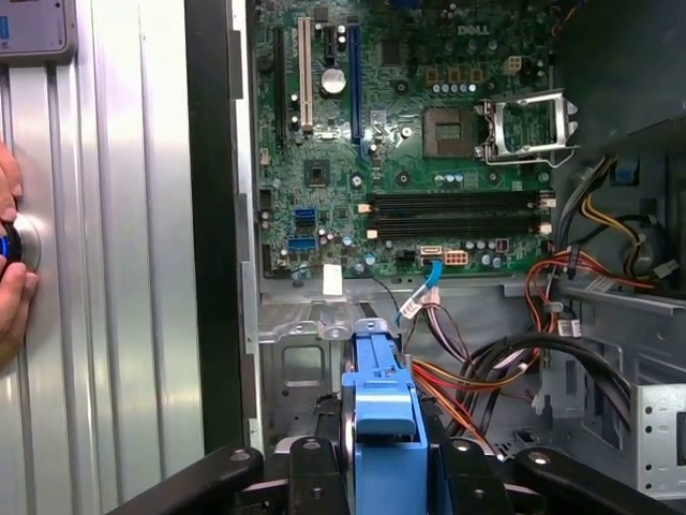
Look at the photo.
Of the disk near (384,413) and the motherboard near (428,161), the one with the larger depth is the motherboard.
Measured from the camera, pixel (591,332) is 0.30m away.
The estimated depth of pixel (179,105) from the camera is 0.36m.
Of pixel (237,57) and pixel (560,405), the camera is closer to pixel (237,57).
